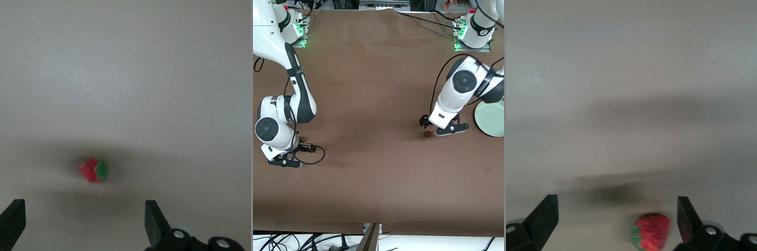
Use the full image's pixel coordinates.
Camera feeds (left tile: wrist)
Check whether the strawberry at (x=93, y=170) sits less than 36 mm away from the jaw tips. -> no
